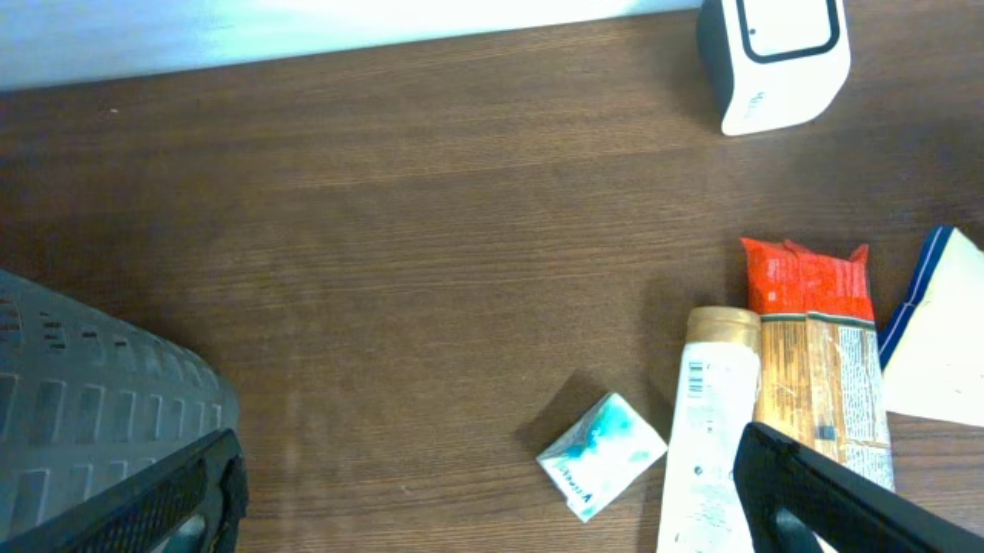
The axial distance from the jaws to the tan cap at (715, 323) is 0.228 metres.
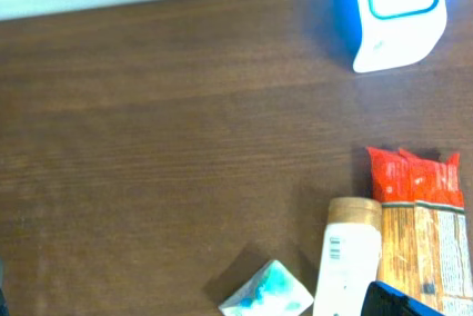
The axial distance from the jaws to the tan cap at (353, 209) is 0.225 metres.
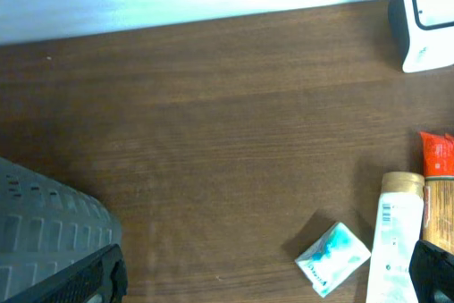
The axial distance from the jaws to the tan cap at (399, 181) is 0.229 metres.
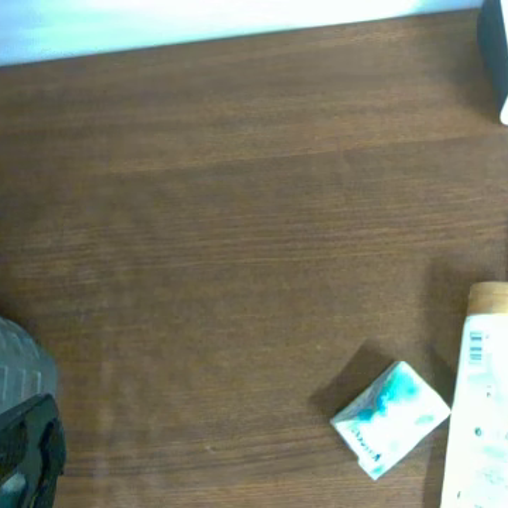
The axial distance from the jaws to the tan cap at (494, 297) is 0.228 metres.
